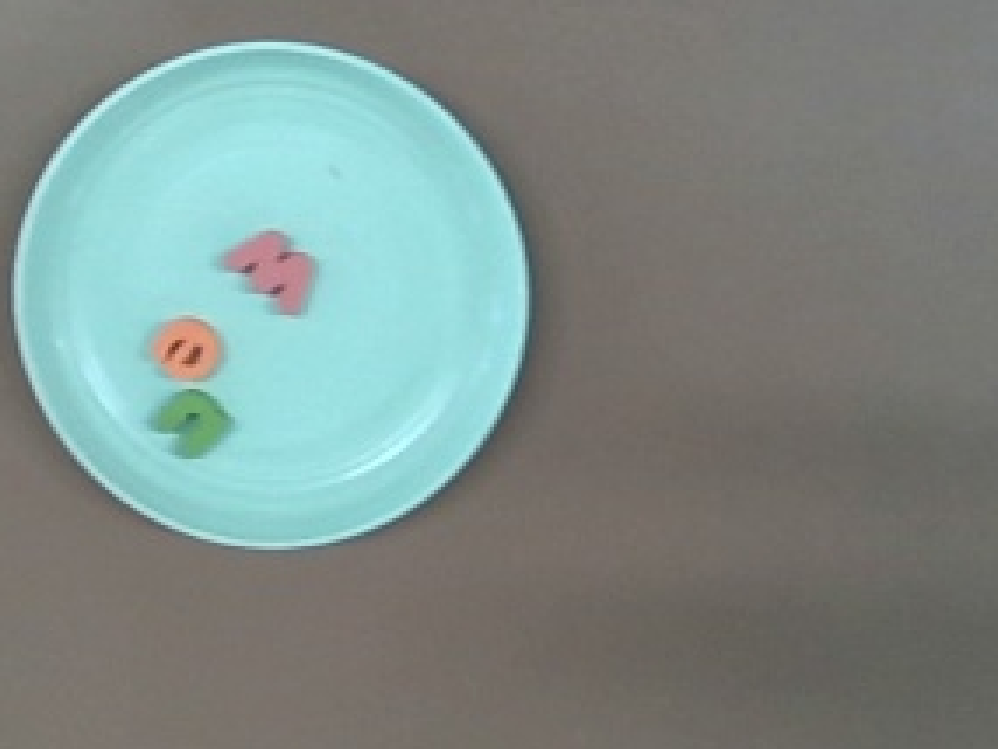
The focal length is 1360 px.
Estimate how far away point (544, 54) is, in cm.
52.5
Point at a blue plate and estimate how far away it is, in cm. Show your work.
Position in the image: (358, 397)
Endpoints: (15, 295), (527, 295)
Apparent size = 527 - 15 = 512 px
Actual size ≈ 19.8 cm
Distance = focal length * actual size / apparent size = 1360 * 19.8 / 512 = 52.6 cm
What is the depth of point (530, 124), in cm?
53.1
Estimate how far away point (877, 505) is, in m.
0.56
